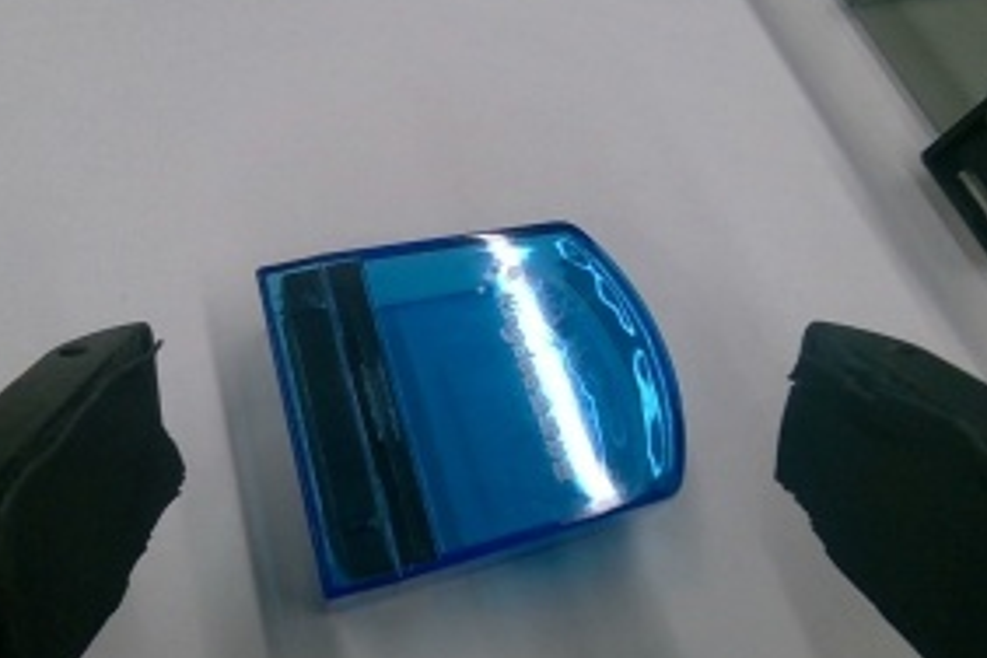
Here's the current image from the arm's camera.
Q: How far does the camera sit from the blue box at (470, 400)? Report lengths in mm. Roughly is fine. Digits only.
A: 110
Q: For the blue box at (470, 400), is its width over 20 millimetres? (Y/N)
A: Y
